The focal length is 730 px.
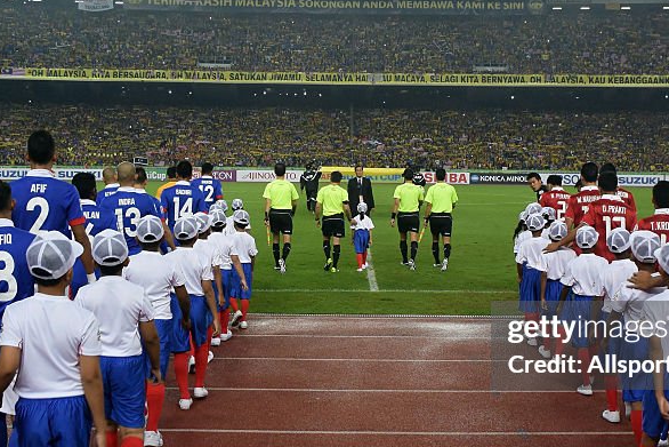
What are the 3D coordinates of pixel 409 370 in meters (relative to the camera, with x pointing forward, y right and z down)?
(8.87, 0.92, 1.80)

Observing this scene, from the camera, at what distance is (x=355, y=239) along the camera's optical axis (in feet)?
50.8

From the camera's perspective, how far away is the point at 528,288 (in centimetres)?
969

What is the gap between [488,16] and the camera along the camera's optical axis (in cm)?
5131

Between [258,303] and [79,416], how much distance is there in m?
8.72

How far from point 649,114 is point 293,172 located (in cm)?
2511

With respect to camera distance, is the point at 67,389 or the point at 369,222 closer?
the point at 67,389

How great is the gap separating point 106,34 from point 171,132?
366 inches

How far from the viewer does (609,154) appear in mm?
44031

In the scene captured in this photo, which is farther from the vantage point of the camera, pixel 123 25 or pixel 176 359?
pixel 123 25

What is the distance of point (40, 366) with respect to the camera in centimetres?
407

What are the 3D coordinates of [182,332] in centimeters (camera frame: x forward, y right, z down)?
(702, -144, 103)

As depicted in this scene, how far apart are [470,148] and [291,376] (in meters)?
38.8

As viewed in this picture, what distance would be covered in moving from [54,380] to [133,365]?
116 cm

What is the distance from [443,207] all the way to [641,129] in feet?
120

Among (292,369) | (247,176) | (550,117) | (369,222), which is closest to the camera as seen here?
(292,369)

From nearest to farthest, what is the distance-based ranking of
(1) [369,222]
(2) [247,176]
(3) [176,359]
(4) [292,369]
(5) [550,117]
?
(3) [176,359] → (4) [292,369] → (1) [369,222] → (2) [247,176] → (5) [550,117]

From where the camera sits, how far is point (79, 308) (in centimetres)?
419

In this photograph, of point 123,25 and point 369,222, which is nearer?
point 369,222

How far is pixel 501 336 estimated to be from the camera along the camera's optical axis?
34.8 ft

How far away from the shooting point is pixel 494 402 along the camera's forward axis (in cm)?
763

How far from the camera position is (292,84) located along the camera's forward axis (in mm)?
45855

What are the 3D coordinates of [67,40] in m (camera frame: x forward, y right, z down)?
(49.85, -17.82, -12.27)
